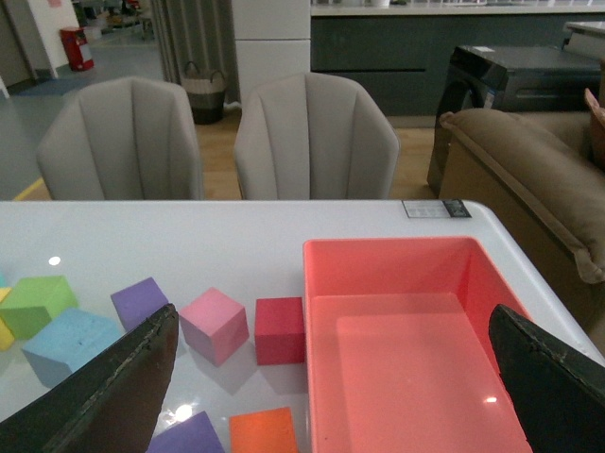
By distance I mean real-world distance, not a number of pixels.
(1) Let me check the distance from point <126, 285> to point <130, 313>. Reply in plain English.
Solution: The vector from point <126, 285> to point <130, 313> has a length of 6.0 in.
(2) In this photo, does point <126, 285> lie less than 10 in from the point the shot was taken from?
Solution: no
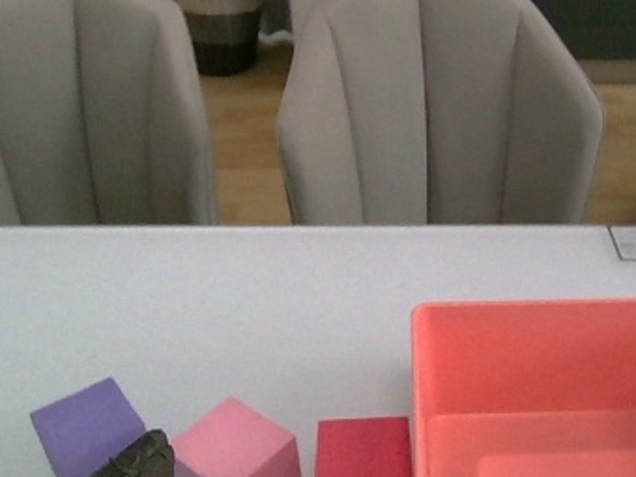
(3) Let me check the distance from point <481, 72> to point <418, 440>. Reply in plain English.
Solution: The vector from point <481, 72> to point <418, 440> has a length of 27.8 in.
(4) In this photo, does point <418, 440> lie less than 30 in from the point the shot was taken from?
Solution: yes
